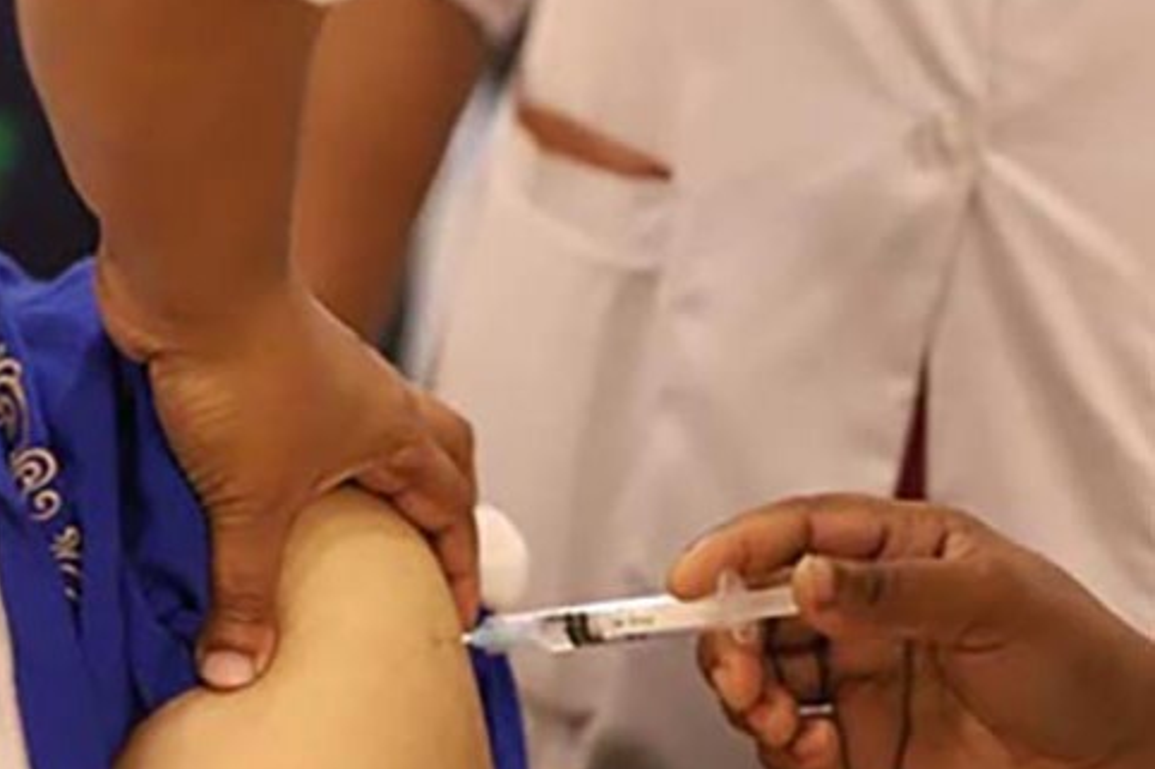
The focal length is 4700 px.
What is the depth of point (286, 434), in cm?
108.6
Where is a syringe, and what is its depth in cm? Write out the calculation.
Pixel: (631, 619)
Endpoints: (466, 640), (794, 600)
Size in pixels = √((794 − 466)² + (640 − 600)²) = 330 px
Physical size ≈ 7.8 cm
Depth = focal length × physical size / size in pixels = 4700 × 7.8 / 330 = 111.1 cm
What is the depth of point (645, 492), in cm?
140.4
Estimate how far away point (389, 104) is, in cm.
146.2
